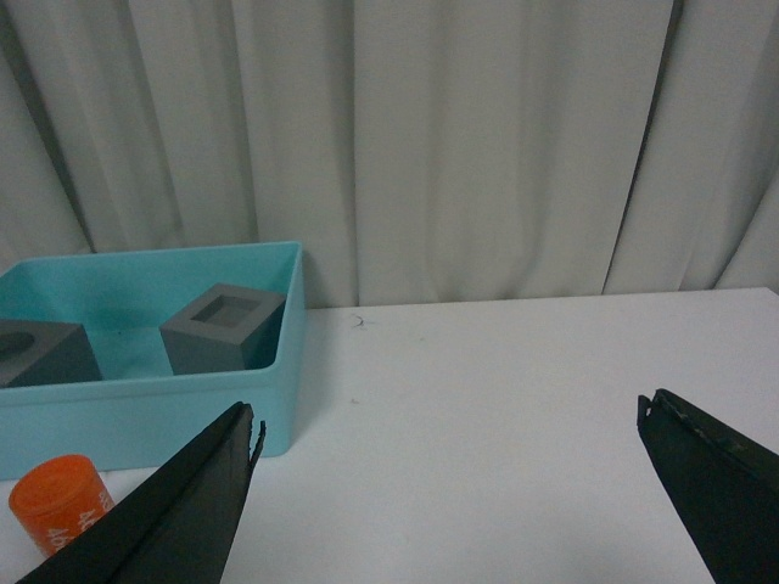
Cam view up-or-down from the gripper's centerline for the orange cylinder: down
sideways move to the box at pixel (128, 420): left: 21.2 centimeters
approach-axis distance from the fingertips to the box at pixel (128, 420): 19.9 centimeters
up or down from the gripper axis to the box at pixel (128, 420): down
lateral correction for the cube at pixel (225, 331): left
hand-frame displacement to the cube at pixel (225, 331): left: 15.7 centimeters, down: 17.5 centimeters and forward: 28.5 centimeters
